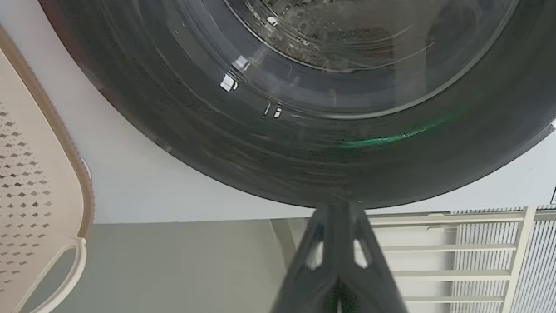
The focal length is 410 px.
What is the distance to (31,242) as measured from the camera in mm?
500

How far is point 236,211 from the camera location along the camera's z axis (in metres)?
0.474

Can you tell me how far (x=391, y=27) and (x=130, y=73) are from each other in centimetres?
24.5

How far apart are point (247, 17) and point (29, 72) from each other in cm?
21.5

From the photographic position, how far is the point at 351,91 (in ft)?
1.372

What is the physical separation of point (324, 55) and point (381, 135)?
10.1cm

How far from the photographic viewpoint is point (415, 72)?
38.7cm

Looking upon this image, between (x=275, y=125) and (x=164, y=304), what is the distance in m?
0.668

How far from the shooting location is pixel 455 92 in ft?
1.217

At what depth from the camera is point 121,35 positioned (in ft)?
1.228

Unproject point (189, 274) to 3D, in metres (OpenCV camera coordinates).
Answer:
(-0.219, 0.300, 1.052)

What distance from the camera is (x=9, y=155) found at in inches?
18.60

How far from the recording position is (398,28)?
0.382 metres

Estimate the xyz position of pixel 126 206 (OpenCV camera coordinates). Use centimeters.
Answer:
(-17.6, 6.0, 50.6)

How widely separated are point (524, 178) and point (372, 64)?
197 millimetres

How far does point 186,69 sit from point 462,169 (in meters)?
0.282

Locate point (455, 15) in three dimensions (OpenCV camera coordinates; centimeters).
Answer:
(15.9, -12.7, 35.0)

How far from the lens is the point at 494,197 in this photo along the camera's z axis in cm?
40.3
